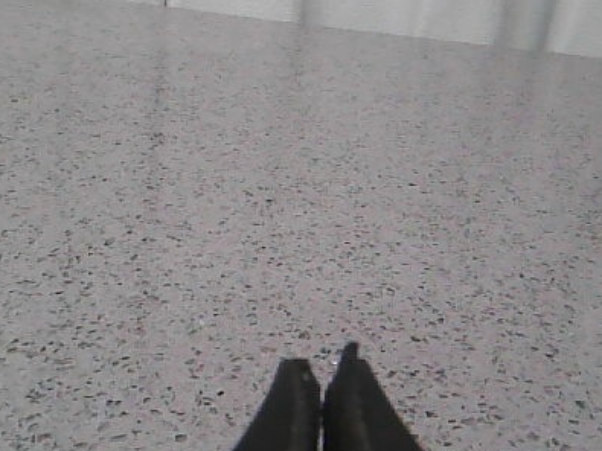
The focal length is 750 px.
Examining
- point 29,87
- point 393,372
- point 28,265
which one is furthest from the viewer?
point 29,87

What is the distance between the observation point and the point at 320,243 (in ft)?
0.971

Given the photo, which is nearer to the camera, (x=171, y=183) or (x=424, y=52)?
(x=171, y=183)

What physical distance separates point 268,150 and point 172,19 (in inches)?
8.64

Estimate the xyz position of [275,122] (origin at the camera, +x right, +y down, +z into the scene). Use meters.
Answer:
(-0.014, -0.055, 0.397)

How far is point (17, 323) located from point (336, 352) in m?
0.098

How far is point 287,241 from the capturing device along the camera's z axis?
294mm

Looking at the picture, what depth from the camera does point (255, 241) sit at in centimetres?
29.1

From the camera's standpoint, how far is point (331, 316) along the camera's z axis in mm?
255

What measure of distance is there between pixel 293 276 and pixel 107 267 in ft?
0.214

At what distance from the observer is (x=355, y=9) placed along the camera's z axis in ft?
1.904

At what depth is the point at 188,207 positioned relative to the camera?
1.014 ft

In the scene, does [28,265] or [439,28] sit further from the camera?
[439,28]

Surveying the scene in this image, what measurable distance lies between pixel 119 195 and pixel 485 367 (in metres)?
0.162

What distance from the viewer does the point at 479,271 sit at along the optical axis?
291 mm

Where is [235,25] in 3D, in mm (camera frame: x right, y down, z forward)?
(-48, -146, 546)

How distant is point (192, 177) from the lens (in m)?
0.333

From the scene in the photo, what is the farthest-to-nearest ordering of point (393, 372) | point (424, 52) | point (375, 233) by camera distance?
point (424, 52), point (375, 233), point (393, 372)

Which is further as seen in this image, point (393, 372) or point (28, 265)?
point (28, 265)

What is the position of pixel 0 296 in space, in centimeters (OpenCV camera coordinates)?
(-9.6, 2.2, 24.6)

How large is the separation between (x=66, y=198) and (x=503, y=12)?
40.0cm

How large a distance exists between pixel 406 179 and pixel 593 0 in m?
0.307

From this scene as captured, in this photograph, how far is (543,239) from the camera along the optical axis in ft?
1.045
